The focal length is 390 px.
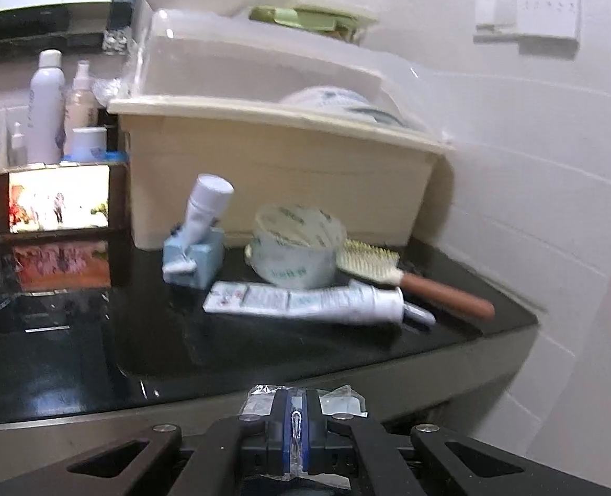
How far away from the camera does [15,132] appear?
0.470m

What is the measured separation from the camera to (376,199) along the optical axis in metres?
0.491

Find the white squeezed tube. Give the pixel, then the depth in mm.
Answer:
[307,301], 313 mm

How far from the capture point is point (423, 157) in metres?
0.488

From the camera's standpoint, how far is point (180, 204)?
0.383m

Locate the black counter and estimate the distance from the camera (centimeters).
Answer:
[37,362], 20.2 centimeters

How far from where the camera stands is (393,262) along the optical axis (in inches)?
15.92

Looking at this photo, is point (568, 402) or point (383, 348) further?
point (568, 402)

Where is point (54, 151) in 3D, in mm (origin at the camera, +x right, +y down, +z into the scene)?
(-381, -164, 500)

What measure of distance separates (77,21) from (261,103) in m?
0.404

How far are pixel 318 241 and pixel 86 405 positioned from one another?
25.4 centimetres

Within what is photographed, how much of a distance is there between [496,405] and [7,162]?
2.672 feet

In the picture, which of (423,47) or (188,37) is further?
(423,47)

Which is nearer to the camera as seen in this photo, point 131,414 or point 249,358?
point 131,414

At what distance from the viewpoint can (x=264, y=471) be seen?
8.7cm

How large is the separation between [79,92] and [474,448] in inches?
24.73

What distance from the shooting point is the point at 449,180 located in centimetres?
54.7

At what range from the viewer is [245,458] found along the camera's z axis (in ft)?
0.276

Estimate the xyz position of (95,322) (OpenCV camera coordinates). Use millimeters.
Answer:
(-156, 50, 256)
